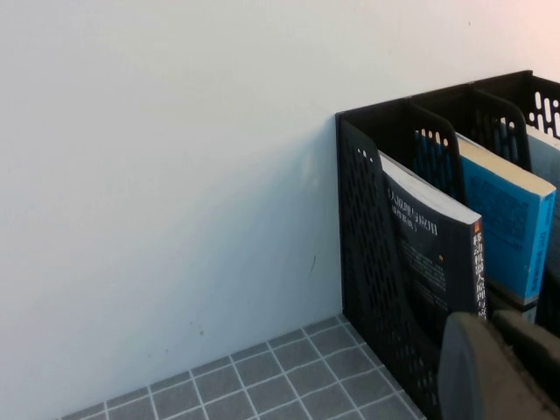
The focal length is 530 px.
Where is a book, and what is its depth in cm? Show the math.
Position in the image: (514, 200)
Endpoints: (506, 160), (524, 305)
Size in pixels = sqrt((524 - 506)**2 + (305 - 160)**2) = 146 px
Physical size ~ 13.5 cm
Distance from the camera = focal length * physical size / size in pixels = 530 * 13.5 / 146 = 49.0 cm
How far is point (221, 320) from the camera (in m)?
0.65
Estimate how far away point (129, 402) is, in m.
0.62
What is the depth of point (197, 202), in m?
0.56
